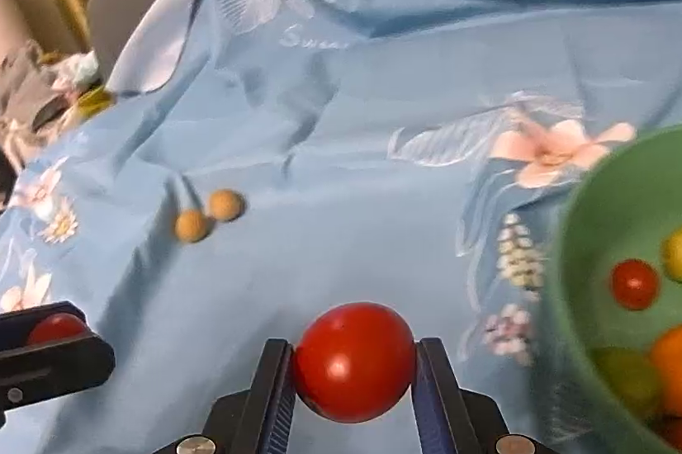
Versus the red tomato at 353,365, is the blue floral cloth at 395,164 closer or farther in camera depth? farther
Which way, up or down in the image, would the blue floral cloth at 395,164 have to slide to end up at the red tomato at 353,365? down
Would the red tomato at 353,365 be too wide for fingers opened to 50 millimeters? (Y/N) N.
